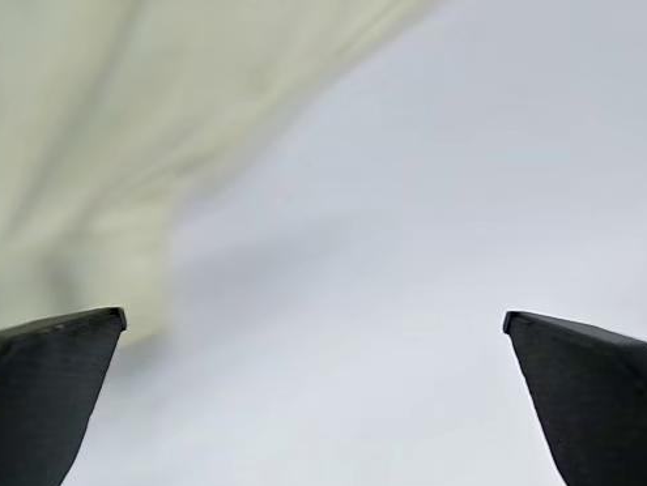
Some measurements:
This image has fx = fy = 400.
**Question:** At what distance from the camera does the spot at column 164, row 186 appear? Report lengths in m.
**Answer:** 0.173

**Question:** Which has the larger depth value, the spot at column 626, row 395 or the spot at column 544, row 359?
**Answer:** spot at column 544, row 359

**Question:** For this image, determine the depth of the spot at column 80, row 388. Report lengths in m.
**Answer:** 0.079

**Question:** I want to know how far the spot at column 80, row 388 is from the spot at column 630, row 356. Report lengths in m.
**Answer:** 0.102

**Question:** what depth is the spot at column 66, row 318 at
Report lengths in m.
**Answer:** 0.082

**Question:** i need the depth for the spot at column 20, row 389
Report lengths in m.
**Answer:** 0.062

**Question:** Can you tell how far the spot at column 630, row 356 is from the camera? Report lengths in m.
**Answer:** 0.062

